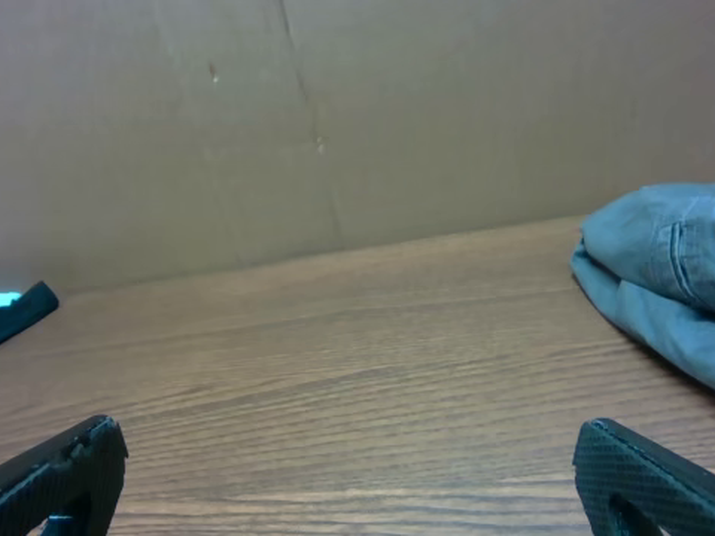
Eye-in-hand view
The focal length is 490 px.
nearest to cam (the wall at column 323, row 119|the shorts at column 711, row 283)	The shorts
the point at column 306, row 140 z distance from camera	0.597 m
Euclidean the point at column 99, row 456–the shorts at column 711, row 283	0.361 m
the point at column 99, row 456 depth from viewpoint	0.085 m
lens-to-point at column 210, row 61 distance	0.560 m
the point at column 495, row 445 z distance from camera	0.315 m
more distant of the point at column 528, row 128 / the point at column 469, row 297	The point at column 528, row 128
